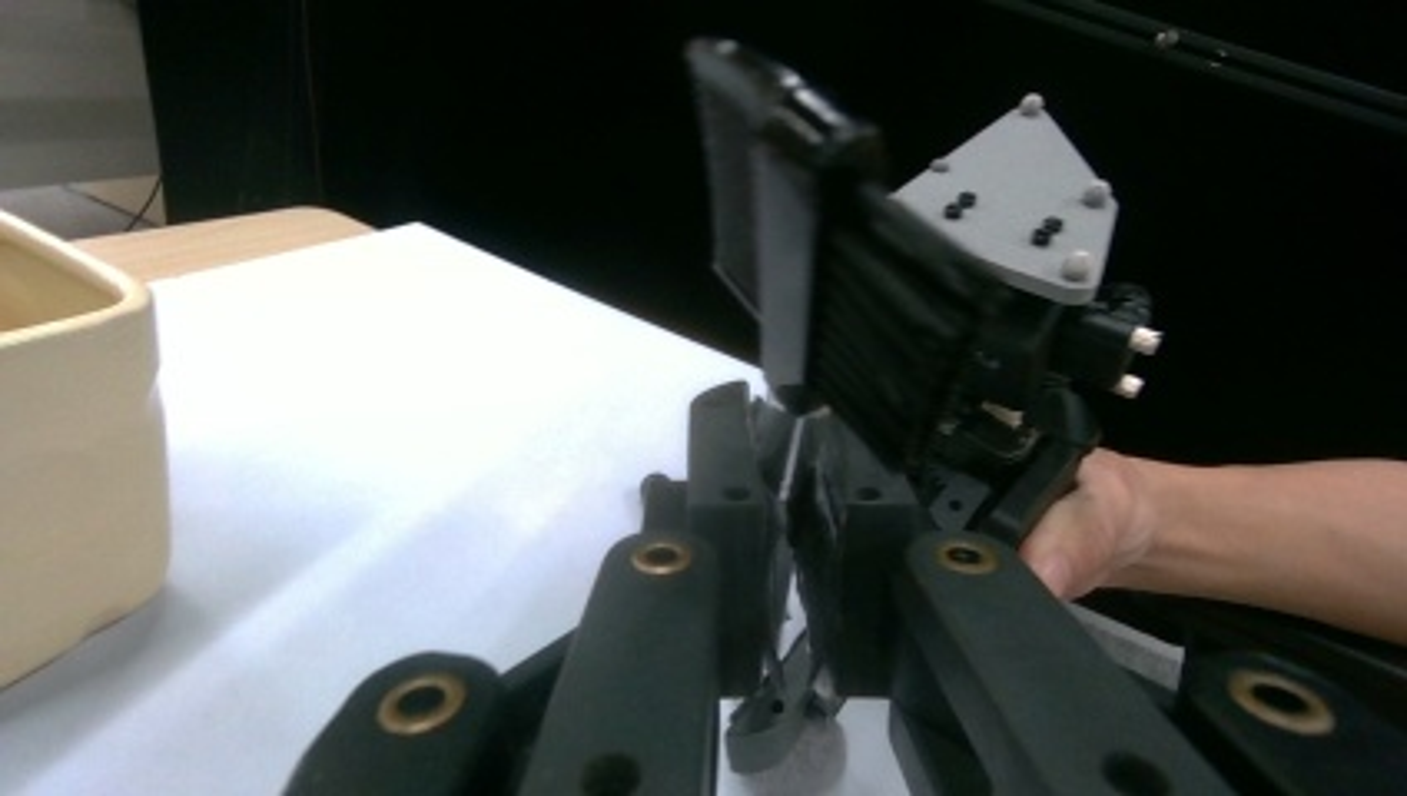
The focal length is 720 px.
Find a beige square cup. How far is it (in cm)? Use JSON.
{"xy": [84, 509], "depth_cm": 19.0}
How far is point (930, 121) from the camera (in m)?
0.934
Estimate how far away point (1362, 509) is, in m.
0.285
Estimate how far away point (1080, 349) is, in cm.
17.6
